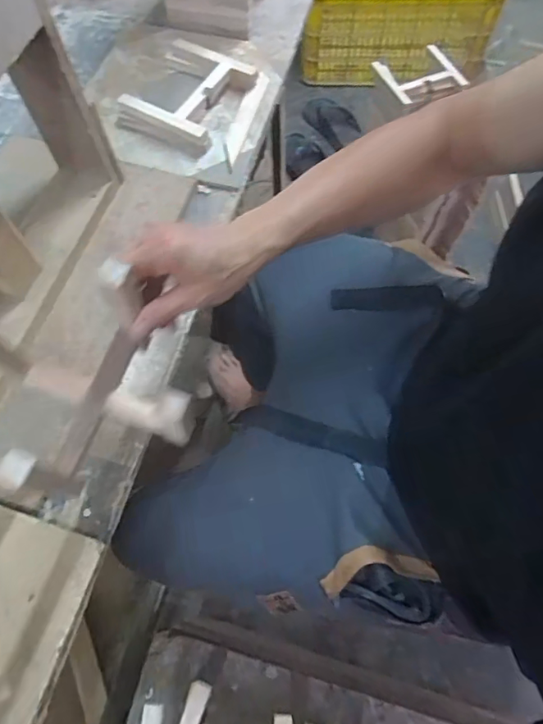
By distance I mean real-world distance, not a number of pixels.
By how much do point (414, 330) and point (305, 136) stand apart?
45.06 inches

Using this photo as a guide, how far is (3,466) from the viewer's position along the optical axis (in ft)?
1.011

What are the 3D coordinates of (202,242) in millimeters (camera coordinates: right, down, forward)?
(-59, -103, 420)

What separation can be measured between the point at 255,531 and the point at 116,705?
0.642 meters

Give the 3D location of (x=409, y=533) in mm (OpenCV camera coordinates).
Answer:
(138, 170, 532)

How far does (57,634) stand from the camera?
48.6cm

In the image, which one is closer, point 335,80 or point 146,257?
point 146,257

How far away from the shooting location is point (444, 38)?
142.5 cm

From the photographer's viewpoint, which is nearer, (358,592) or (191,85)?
(358,592)

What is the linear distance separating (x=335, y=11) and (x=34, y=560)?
61.08 inches

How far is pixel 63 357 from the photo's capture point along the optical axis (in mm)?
579

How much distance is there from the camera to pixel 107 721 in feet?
3.047

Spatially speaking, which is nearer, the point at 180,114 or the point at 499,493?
the point at 499,493

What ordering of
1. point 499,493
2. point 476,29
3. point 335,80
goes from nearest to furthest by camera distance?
point 499,493 < point 476,29 < point 335,80

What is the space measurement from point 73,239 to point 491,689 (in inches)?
40.94

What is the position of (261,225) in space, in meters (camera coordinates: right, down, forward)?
(-0.009, -0.124, 0.445)

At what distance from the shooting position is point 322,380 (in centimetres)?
61.7

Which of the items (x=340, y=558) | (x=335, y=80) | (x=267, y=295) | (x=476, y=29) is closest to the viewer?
(x=340, y=558)

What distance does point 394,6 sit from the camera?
1.327 metres

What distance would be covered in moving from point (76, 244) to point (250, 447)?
0.333 metres

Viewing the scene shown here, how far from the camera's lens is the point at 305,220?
0.454 metres

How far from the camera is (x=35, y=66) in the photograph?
1.618 feet

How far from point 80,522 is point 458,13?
161.4 centimetres
